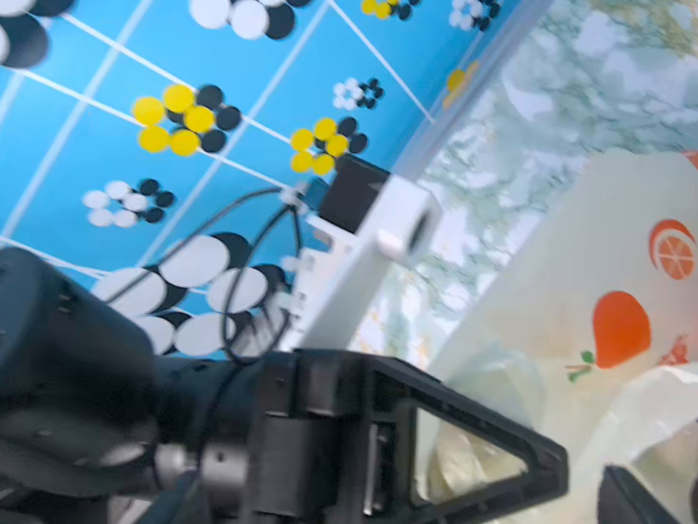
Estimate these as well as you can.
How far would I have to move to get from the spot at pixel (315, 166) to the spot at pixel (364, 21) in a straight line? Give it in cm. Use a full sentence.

Going straight from the spot at pixel (315, 166) to the spot at pixel (364, 21) covers 17.4 cm.

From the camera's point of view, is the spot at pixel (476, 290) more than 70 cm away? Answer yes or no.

No

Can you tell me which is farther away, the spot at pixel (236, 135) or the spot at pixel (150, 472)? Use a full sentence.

Ranking the spot at pixel (236, 135) and the spot at pixel (150, 472) by depth, the farther comes out as the spot at pixel (236, 135).

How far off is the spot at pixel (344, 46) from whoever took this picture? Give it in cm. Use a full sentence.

The camera is separated from the spot at pixel (344, 46) by 52.6 cm.

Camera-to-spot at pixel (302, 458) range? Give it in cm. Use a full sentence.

The distance between the camera and the spot at pixel (302, 458) comes out to 17.3 cm.

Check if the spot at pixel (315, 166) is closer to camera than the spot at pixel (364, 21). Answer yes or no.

No

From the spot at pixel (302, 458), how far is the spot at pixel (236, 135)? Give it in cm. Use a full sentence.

The estimated distance from the spot at pixel (236, 135) to the spot at pixel (302, 458) is 43.0 cm.

